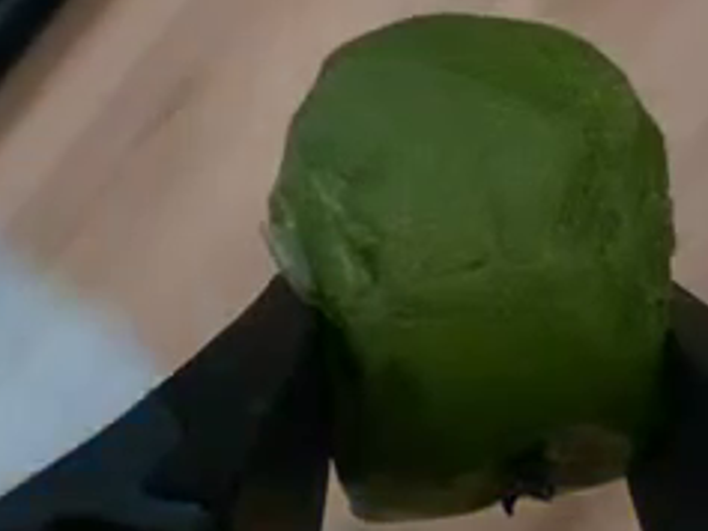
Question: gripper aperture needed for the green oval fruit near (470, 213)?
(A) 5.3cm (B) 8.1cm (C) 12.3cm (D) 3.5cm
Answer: D

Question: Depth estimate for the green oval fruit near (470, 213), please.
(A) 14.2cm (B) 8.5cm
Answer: B

